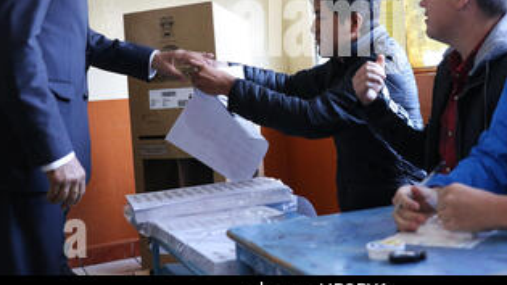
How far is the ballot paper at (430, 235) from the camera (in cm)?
101.4
